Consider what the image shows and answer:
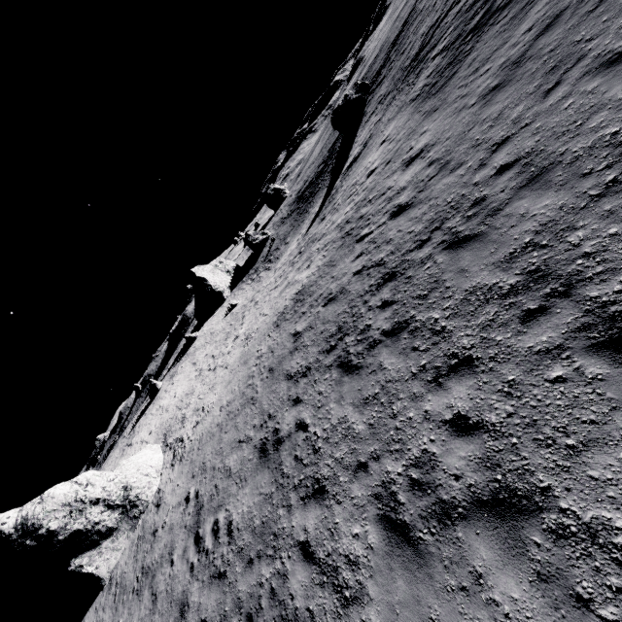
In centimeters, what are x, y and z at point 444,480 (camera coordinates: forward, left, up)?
(463, -199, -253)

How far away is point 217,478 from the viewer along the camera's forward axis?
1173cm

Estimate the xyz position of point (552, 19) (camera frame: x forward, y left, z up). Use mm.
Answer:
(8289, -6437, 7758)

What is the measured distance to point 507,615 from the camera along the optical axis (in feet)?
10.9

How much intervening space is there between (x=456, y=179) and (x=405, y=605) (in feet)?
30.4

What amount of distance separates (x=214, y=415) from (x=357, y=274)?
37.3 feet

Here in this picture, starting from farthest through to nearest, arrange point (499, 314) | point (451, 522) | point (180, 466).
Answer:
point (180, 466)
point (499, 314)
point (451, 522)

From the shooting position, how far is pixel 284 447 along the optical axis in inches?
353

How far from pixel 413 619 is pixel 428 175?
1089 centimetres

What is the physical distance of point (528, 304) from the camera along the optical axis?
16.1 ft

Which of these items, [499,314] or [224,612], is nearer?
[499,314]

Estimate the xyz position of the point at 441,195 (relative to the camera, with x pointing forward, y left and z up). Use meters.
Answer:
(8.89, -3.74, 3.29)

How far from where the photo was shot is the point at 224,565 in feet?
27.3

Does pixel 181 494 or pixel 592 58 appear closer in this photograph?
pixel 592 58

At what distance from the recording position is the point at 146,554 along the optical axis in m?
12.9

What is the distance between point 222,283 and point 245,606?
5029 cm

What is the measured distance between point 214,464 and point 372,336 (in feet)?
30.1

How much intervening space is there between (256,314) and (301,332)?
14.1m

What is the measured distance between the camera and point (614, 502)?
308 cm

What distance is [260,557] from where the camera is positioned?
7.28 m

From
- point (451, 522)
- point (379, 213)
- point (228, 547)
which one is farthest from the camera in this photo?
point (379, 213)

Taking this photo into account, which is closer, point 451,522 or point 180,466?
point 451,522

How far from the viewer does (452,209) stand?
805 centimetres
